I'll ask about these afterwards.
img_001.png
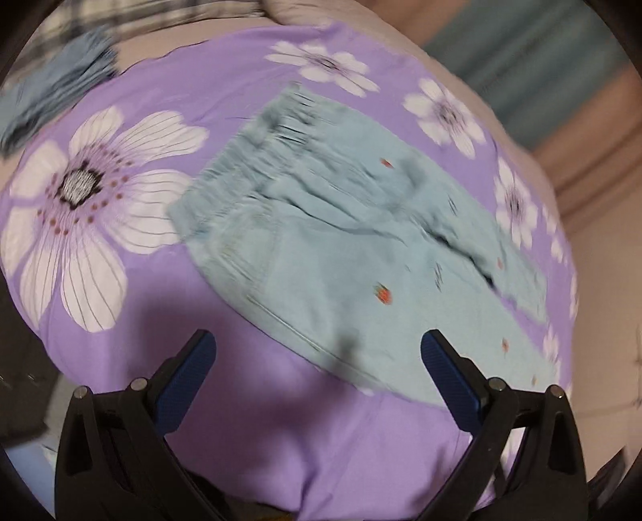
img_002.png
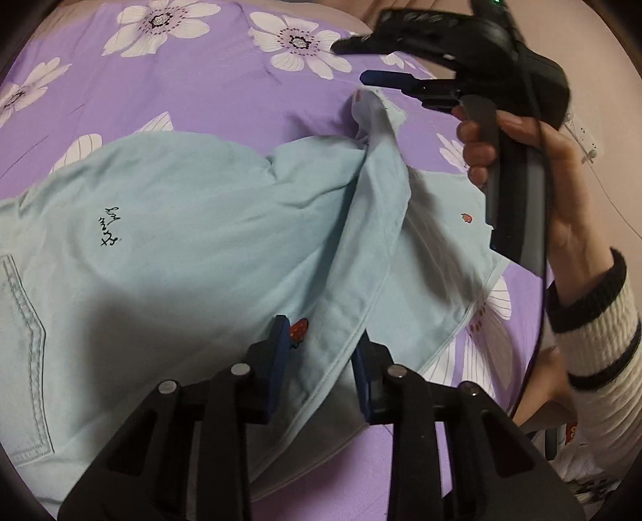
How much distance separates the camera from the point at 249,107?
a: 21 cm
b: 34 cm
a
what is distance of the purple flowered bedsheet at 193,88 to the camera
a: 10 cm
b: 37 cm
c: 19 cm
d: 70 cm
c
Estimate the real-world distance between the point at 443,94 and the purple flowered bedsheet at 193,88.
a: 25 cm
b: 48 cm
a
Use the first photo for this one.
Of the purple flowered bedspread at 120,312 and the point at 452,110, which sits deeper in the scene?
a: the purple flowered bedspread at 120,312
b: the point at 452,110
b
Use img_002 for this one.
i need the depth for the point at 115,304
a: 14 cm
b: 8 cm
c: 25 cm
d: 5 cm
b
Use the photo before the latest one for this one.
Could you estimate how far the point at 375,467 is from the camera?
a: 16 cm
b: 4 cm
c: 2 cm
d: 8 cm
a
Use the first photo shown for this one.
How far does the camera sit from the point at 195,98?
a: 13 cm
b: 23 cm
b
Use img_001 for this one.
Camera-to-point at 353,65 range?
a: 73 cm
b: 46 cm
b
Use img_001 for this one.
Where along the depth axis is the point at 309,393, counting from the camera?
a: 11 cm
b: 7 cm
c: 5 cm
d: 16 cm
d
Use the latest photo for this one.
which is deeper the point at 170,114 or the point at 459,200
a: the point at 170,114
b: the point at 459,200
b
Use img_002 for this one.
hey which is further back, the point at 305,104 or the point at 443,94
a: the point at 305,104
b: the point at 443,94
a
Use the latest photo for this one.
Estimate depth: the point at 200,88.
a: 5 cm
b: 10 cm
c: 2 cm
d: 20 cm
d
